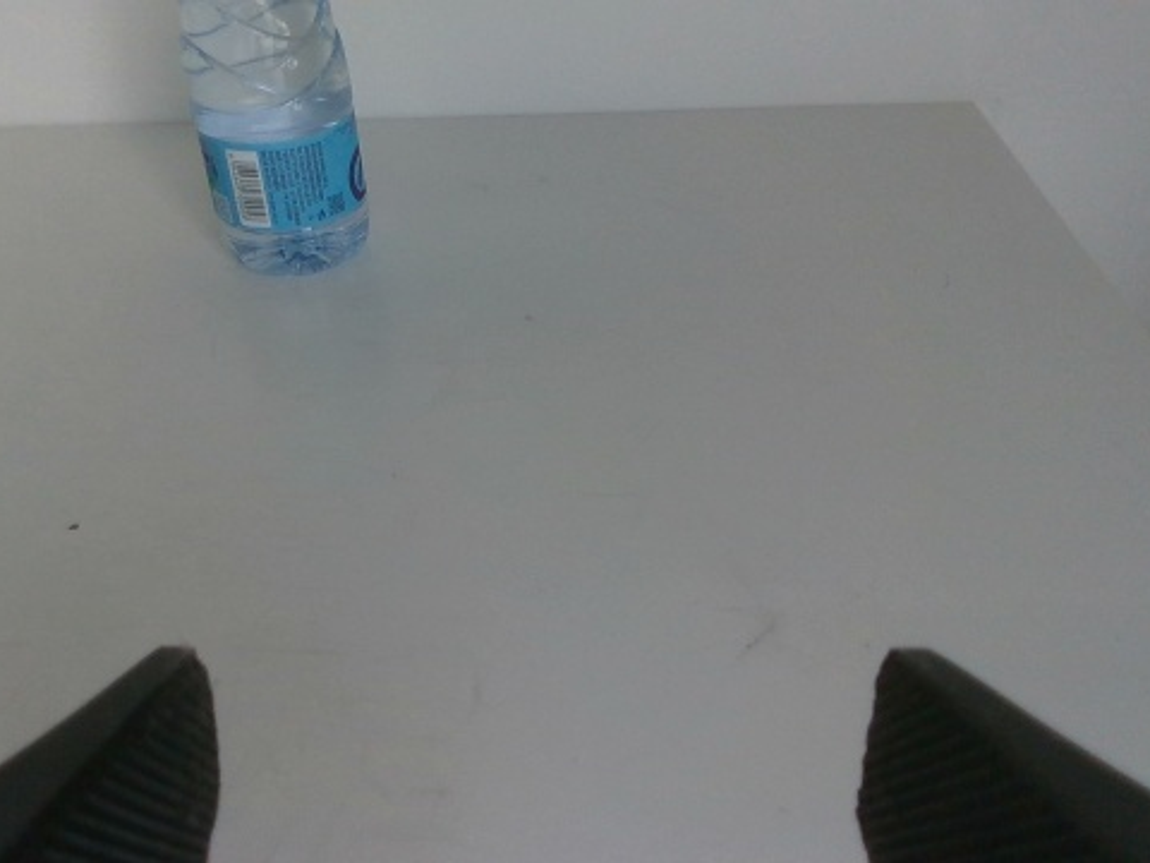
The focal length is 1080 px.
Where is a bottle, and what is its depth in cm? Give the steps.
Pixel: (264, 63)
Edge pixels: (202, 145), (352, 115)
Size in the image = sqrt((352 - 202)**2 + (145 - 115)**2) = 153 px
Actual size ~ 6.2 cm
Distance = focal length * actual size / size in the image = 1080 * 6.2 / 153 = 43.8 cm
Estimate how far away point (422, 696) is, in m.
0.288
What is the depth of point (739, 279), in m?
0.451
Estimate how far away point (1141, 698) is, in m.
0.278
